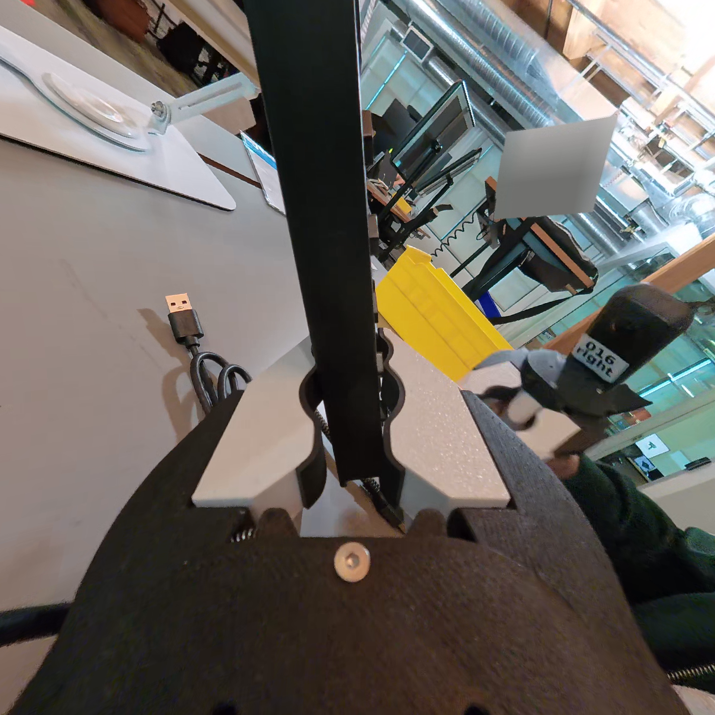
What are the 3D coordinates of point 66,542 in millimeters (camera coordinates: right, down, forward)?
(-95, 61, 98)

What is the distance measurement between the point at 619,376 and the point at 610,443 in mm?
4130

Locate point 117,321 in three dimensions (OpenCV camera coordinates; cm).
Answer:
(-12.8, -1.9, 16.0)

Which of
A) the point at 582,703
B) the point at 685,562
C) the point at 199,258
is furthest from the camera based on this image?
the point at 685,562

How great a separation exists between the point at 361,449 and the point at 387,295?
0.385 m

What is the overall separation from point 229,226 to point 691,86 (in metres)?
4.723

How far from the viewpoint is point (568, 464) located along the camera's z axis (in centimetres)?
25.7

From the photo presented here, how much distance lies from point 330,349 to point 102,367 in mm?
122

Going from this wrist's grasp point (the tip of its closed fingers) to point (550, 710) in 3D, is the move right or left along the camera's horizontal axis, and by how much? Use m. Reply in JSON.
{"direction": "right", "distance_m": 0.024}

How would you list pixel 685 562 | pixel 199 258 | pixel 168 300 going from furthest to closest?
pixel 685 562
pixel 199 258
pixel 168 300

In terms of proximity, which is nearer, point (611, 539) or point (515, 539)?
point (515, 539)

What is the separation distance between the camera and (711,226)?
282.5 centimetres

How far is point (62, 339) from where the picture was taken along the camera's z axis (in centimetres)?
13.6

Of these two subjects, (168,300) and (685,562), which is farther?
(685,562)

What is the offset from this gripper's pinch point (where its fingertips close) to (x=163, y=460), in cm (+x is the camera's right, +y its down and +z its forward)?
(-4.6, 3.9, -8.1)

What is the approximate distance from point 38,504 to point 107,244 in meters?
0.158

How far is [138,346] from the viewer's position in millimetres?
160

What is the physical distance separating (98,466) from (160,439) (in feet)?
0.080

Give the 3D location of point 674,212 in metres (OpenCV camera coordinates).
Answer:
(3.359, -1.536, 3.177)

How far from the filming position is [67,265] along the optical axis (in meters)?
0.160

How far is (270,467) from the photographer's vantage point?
2.74 inches

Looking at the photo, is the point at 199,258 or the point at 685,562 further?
the point at 685,562

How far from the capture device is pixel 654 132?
3238 millimetres

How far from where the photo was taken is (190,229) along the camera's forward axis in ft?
0.861

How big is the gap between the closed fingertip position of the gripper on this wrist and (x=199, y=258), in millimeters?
173

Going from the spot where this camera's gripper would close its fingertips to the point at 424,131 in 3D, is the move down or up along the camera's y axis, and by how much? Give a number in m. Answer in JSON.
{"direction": "up", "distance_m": 0.802}

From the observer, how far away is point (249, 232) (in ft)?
1.119
